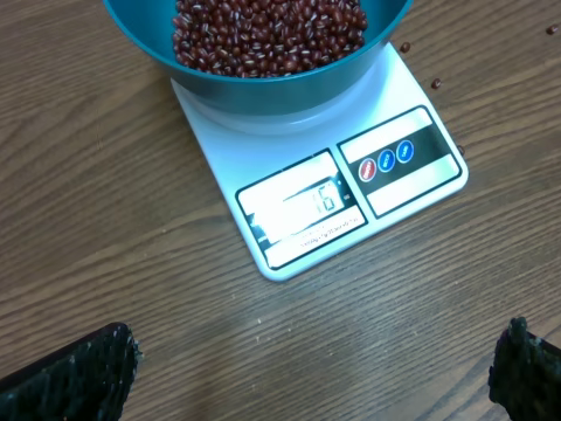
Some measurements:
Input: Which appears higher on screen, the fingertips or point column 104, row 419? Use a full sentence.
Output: The fingertips are higher in the picture.
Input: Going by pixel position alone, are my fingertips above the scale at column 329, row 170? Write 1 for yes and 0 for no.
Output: 0.
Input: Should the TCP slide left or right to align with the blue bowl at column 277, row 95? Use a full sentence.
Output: In the photo, the blue bowl at column 277, row 95 is found to the left of the gripper.
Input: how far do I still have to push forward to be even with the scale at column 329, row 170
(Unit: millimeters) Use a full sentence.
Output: Moving straight along its axis, the tool tip reaches the level of the scale at column 329, row 170 after 161 millimeters.
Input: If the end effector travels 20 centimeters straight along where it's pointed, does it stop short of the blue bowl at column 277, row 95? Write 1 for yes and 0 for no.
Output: 0
